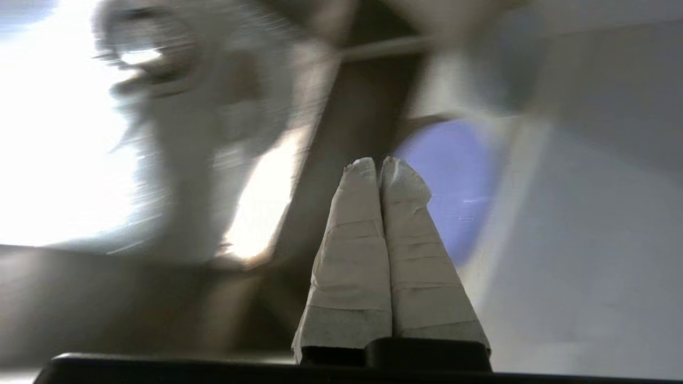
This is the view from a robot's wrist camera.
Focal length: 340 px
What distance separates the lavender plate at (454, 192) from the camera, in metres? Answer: 0.447 metres
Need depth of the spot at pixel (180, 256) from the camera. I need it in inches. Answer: 19.4 inches
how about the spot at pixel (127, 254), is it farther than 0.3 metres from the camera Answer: yes
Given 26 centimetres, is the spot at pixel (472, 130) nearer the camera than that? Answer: no
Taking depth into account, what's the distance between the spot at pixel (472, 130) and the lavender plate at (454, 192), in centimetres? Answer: 8.3 centimetres
